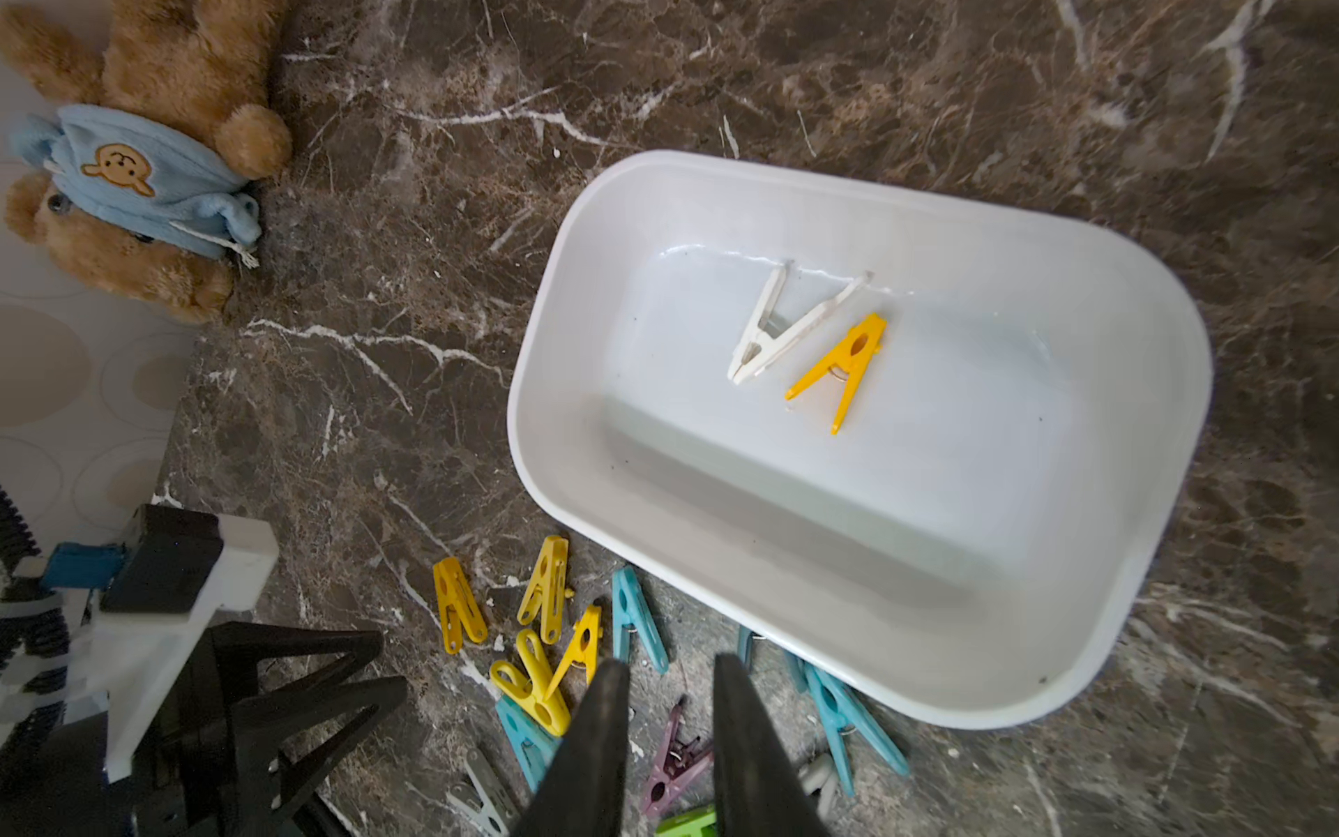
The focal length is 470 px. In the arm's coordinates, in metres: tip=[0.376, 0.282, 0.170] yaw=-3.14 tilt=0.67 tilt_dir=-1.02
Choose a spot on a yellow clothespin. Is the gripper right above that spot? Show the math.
Yellow clothespin: at (844, 366)
Spot straight below the gripper: (785, 553)
Offset right in the image: about 0.030 m
Offset up in the image: about 0.084 m
Image right, in the arm's axes = (cos(yaw), sin(yaw)) = (cos(-3.14), sin(-3.14)) = (-1.000, -0.002)
Image up, in the arm's axes = (-sin(yaw), cos(yaw)) = (0.002, -1.000)
Move = offset right * image right + offset up * image up = 0.030 * (-1.000, -0.002) + 0.084 * (0.002, -1.000) = (-0.030, -0.084) m
New position = tip + move = (0.376, 0.282) + (-0.030, -0.084) = (0.346, 0.198) m
Length of the move = sqrt((-0.030)^2 + (-0.084)^2) = 0.089 m
Lined up (within 0.02 m)? 0.089 >= 0.02, so no
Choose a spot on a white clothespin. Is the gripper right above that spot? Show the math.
White clothespin: at (772, 351)
Spot straight below the gripper: (785, 553)
Offset right in the image: about -0.003 m
Offset up in the image: about 0.093 m
Image right, in the arm's axes = (cos(yaw), sin(yaw)) = (cos(-3.14), sin(-3.14)) = (-1.000, -0.002)
Image up, in the arm's axes = (-sin(yaw), cos(yaw)) = (0.002, -1.000)
Move = offset right * image right + offset up * image up = -0.003 * (-1.000, -0.002) + 0.093 * (0.002, -1.000) = (0.003, -0.093) m
New position = tip + move = (0.376, 0.282) + (0.003, -0.093) = (0.379, 0.189) m
Length of the move = sqrt(0.003^2 + (-0.093)^2) = 0.093 m
Lined up (within 0.02 m)? 0.093 >= 0.02, so no
